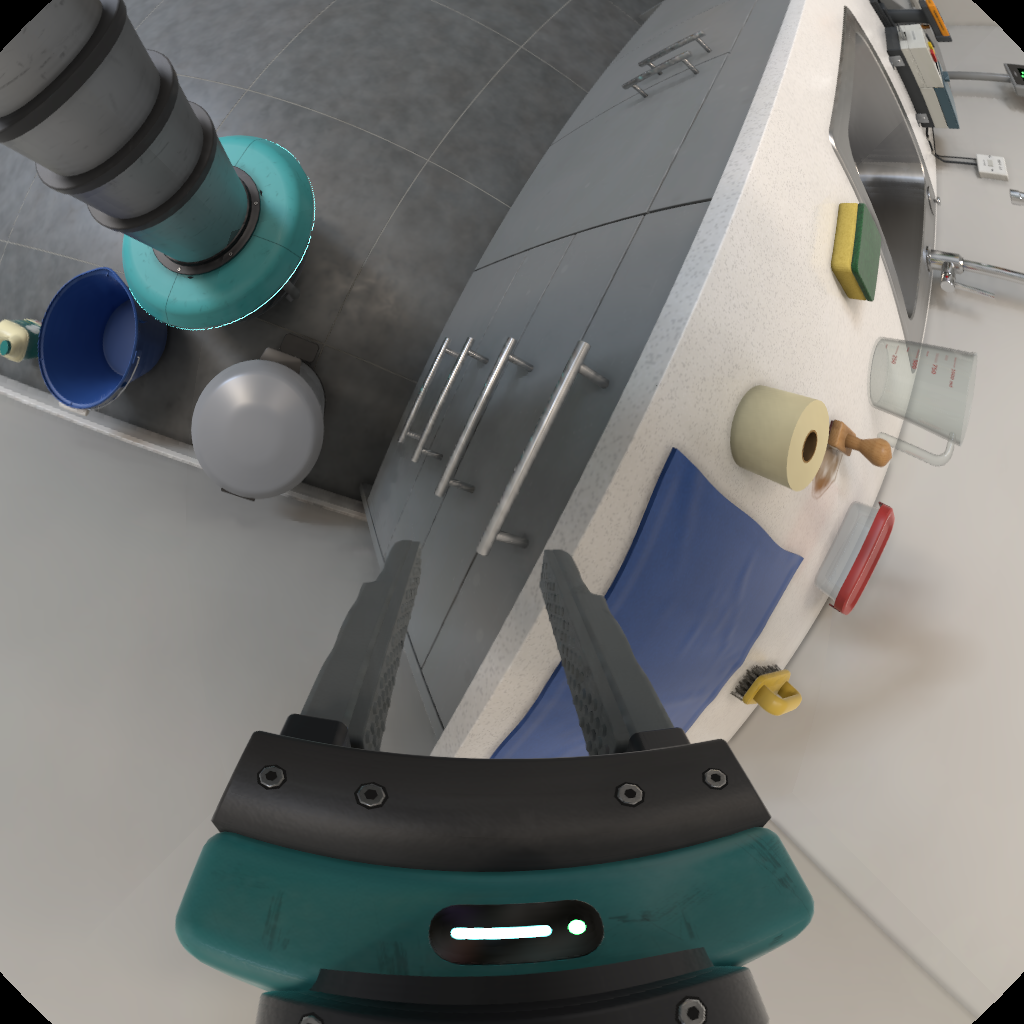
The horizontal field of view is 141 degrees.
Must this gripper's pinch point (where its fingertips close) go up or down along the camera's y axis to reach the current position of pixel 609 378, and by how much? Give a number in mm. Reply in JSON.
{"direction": "up", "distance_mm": 138}

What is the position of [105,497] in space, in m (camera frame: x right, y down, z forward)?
(-0.721, -0.026, 0.484)

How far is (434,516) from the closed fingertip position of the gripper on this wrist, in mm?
419

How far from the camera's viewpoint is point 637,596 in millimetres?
302

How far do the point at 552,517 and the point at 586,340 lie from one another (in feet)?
0.61

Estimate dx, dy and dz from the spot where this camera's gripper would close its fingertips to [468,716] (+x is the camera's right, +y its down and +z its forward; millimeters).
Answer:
(-22, 141, 135)

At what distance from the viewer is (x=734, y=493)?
31.6cm

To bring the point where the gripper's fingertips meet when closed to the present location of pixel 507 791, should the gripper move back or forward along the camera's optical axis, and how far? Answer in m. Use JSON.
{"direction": "back", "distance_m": 0.117}

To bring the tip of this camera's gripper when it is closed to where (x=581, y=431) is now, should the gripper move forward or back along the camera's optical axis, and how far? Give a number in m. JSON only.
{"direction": "forward", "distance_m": 0.190}

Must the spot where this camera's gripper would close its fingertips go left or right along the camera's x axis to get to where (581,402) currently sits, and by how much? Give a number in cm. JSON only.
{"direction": "right", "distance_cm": 7.6}

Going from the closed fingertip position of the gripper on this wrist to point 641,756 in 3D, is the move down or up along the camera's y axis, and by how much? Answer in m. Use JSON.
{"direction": "down", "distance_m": 0.018}

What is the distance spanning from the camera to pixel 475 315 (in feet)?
2.34

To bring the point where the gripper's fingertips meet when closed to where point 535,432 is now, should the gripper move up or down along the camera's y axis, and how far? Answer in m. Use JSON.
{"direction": "up", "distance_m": 0.086}

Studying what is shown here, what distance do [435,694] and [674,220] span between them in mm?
567

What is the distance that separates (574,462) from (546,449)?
0.161 ft

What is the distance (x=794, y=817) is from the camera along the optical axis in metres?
0.47

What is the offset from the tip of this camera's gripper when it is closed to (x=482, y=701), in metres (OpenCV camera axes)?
(-0.010, 0.123, 0.126)

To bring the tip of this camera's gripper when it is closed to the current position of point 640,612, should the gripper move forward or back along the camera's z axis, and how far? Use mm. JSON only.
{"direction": "forward", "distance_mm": 146}

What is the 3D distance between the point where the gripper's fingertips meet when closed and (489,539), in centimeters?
18.6

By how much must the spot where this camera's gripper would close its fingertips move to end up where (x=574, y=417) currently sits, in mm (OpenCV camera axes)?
(70, -108, 205)
